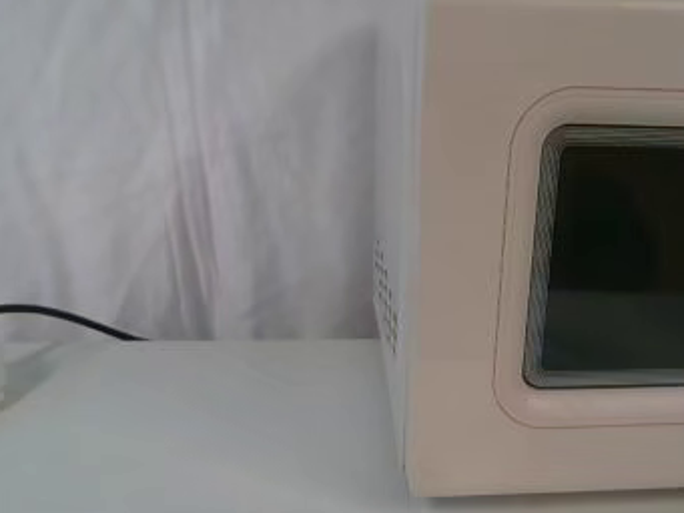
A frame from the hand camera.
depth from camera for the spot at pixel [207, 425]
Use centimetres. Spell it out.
Forty-nine centimetres.
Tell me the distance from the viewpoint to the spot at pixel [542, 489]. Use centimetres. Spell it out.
Thirty-nine centimetres.
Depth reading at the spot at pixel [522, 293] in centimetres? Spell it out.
Thirty-six centimetres.
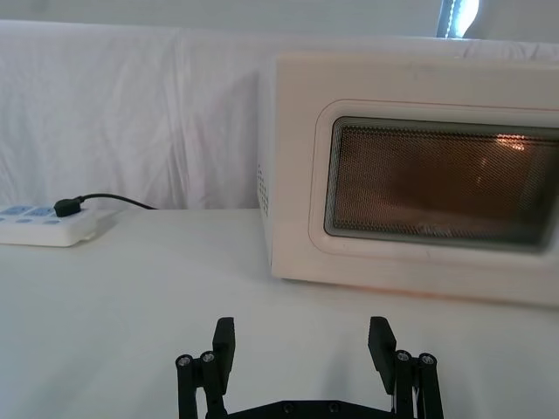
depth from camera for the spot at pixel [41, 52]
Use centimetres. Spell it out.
Fifty-seven centimetres.
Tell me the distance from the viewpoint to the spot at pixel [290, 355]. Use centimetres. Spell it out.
Thirty-one centimetres.
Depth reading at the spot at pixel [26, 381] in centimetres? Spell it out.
Twenty-seven centimetres.
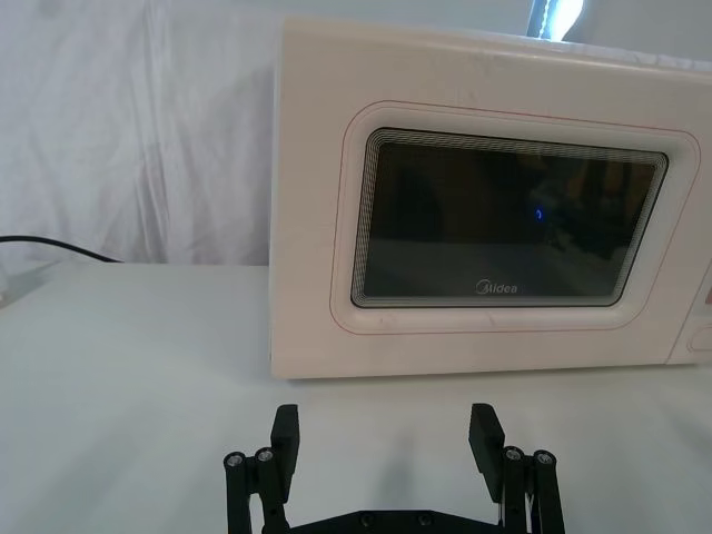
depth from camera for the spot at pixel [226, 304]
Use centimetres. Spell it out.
Forty-five centimetres.
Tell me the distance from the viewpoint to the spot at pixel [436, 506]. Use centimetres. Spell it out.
Twenty-five centimetres.
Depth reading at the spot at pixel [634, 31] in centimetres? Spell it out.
Eighty-three centimetres.
